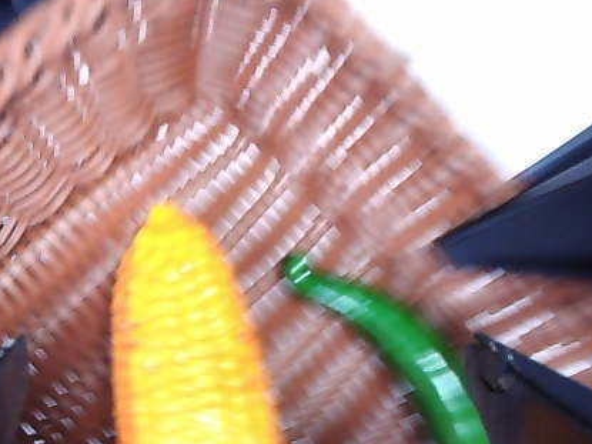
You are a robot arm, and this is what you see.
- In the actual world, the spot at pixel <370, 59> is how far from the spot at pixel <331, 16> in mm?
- 20 mm
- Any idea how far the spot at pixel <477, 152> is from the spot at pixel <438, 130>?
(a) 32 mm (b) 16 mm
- (b)
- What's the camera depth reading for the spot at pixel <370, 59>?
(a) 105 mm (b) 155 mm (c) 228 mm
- (c)
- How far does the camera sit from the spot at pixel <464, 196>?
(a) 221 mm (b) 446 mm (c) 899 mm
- (a)
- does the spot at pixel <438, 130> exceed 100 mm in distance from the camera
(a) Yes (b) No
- (a)
